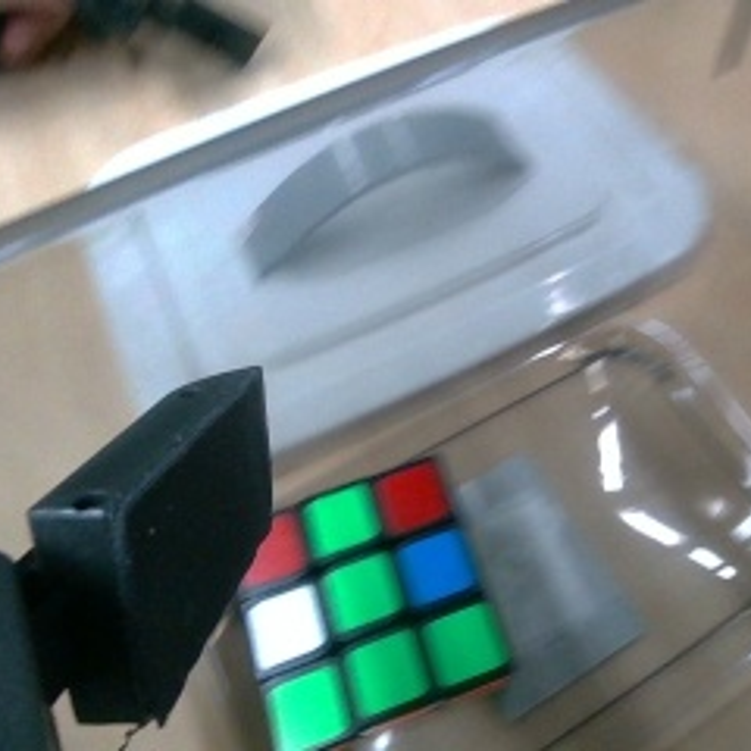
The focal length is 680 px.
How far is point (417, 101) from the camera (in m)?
0.330
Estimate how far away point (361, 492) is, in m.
0.174
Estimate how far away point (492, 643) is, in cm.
15.6
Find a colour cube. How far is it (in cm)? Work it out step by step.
Pixel: (370, 618)
Endpoints: (250, 648), (474, 566)
Size in pixels = √((474 − 250)² + (648 − 566)²) = 239 px
Actual size ≈ 5.5 cm
Distance from the camera = focal length × actual size / size in pixels = 680 × 5.5 / 239 = 15.6 cm
